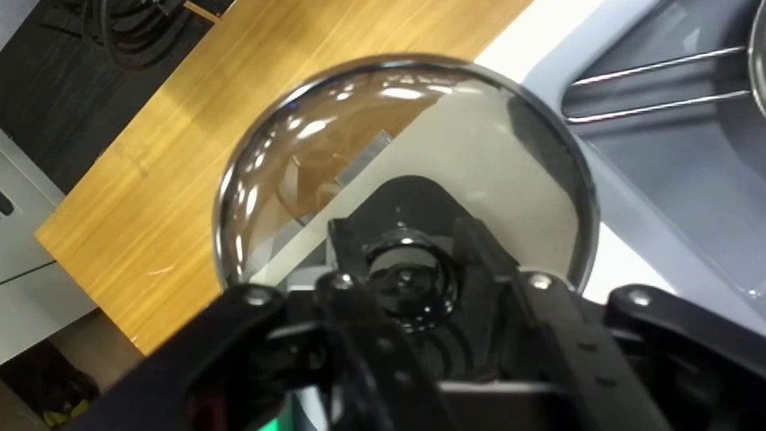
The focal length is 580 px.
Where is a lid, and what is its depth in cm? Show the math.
Location: (409, 146)
Edges: (393, 309), (431, 55)
Size in pixels = √((431 − 393)² + (309 − 55)²) = 257 px
Real size ≈ 8.1 cm
Distance = focal length × real size ÷ size in pixels = 580 × 8.1 ÷ 257 = 18.3 cm
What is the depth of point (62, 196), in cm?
125.8
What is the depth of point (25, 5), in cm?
38.0
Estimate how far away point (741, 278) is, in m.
0.288
